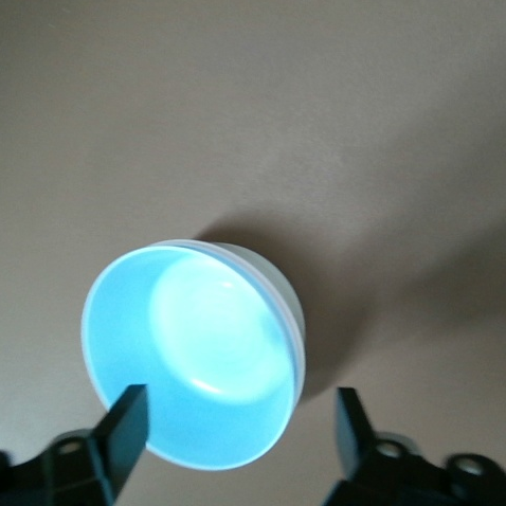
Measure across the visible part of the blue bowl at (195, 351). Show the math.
True span ≈ 11.5 cm
Edges: (108, 266), (281, 434)
Apparent span = √((281 - 108)² + (434 - 266)²) = 241 px
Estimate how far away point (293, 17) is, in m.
0.211
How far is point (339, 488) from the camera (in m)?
0.089
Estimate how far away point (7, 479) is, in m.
0.102
